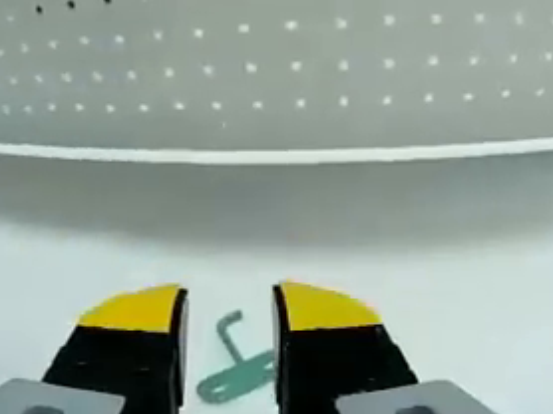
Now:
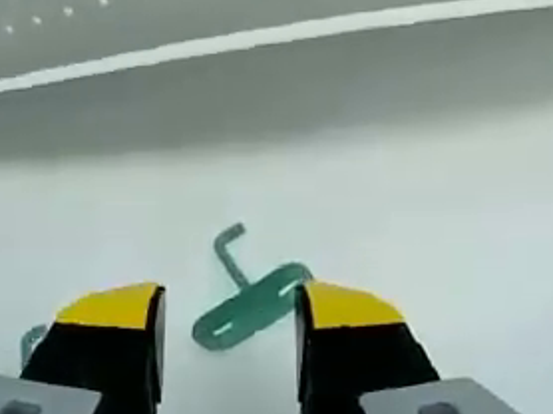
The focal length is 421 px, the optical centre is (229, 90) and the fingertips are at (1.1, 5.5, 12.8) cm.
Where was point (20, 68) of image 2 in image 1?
[43, 138]
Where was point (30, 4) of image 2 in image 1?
[63, 62]
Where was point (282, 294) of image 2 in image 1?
[268, 368]
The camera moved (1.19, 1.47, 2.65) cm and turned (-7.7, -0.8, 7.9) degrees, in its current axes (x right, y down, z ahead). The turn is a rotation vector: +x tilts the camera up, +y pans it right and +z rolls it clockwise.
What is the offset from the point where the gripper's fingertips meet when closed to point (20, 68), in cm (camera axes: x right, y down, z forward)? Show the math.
In image 1: (43, 138)
Lens distortion: too large to triangulate
Depth by eye ≈ 27.7 cm
Right of the camera ≈ -15.0 cm
Down from the camera ≈ -1.6 cm
From the fingertips = (right, down, depth) − fingertips = (-15.0, -1.6, 27.7) − (1.1, 5.5, 12.8) = (-16.1, -7.1, 14.9) cm
Between the fingers? no
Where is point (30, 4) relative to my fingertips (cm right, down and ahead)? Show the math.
In image 1: (63, 62)
Lens distortion: too large to triangulate
Depth by eye ≈ 23.4 cm
Right of the camera ≈ -12.2 cm
Down from the camera ≈ -5.3 cm
From the fingertips = (right, down, depth) − fingertips = (-12.2, -5.3, 23.4) − (1.1, 5.5, 12.8) = (-13.3, -10.8, 10.6) cm
Between the fingers? no
